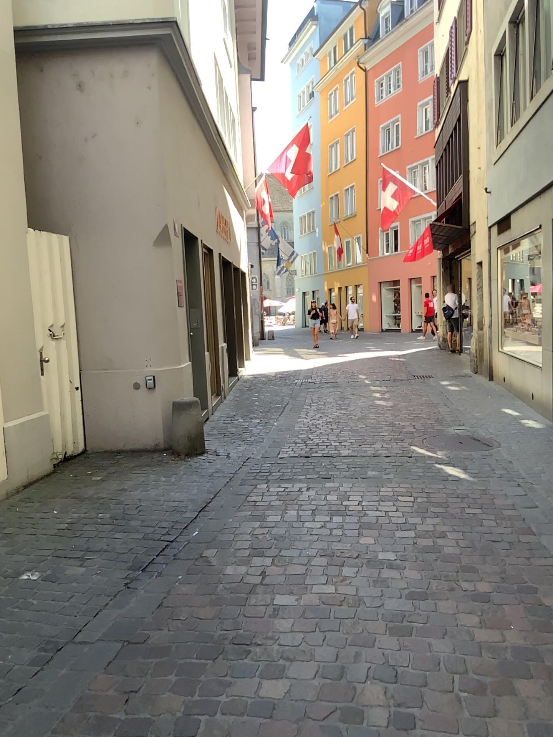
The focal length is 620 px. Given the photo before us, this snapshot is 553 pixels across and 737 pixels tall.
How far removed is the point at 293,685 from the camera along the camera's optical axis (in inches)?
87.8

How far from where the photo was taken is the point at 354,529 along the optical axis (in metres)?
3.79

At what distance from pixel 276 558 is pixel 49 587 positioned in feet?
3.92

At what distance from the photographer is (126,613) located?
9.41 ft

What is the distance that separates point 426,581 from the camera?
3053mm

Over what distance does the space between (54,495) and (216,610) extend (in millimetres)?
2346

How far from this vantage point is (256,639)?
2566 mm

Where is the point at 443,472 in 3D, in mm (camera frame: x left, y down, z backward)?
(-1335, 852, -4953)

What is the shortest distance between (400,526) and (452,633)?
126 centimetres

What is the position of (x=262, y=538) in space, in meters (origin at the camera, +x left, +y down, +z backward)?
(0.09, 1.04, -3.71)

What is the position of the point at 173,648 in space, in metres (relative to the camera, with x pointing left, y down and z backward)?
(0.43, 1.17, -2.55)

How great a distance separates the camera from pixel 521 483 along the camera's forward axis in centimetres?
461

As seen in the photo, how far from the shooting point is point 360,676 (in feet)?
7.46

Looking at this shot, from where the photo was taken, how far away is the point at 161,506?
4.39 metres

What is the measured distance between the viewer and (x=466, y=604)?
2.81 meters
